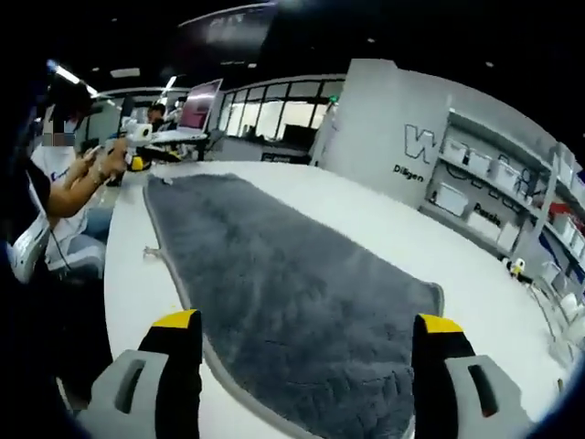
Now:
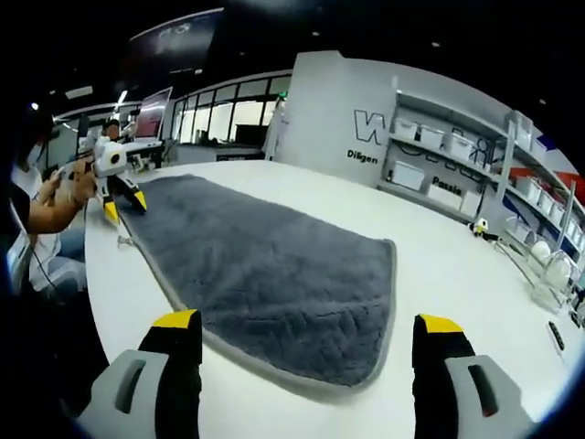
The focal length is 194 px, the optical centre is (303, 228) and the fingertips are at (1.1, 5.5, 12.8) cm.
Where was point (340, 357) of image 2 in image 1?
[375, 424]
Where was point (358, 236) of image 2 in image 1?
[409, 277]
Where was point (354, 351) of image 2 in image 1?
[389, 417]
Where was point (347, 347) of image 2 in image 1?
[385, 413]
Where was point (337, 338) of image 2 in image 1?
[376, 403]
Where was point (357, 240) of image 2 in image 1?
[407, 281]
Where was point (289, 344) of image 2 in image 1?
[327, 408]
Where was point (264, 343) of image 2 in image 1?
[300, 406]
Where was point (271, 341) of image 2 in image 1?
[308, 404]
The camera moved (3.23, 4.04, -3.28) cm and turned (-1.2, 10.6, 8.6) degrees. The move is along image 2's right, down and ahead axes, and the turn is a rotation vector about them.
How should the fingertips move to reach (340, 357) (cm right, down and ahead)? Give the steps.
Same point in image 1: (375, 424)
Lens distortion: too large to triangulate
Depth by eye ≈ 13.4 cm
Right of the camera ≈ 3.1 cm
Down from the camera ≈ 10.8 cm
Offset = (right, down, depth) - fingertips = (3.1, 10.8, 13.4) - (1.1, 5.5, 12.8) = (2.0, 5.3, 0.6) cm
If I closed now, would that point be between the fingertips? no
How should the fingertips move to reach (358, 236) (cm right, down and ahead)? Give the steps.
Same point in image 1: (409, 277)
Lens distortion: too large to triangulate
Depth by eye ≈ 37.0 cm
Right of the camera ≈ 10.8 cm
Down from the camera ≈ 1.6 cm
Offset = (right, down, depth) - fingertips = (10.8, 1.6, 37.0) - (1.1, 5.5, 12.8) = (9.7, -3.9, 24.2) cm
If I closed now, would that point be between the fingertips? no
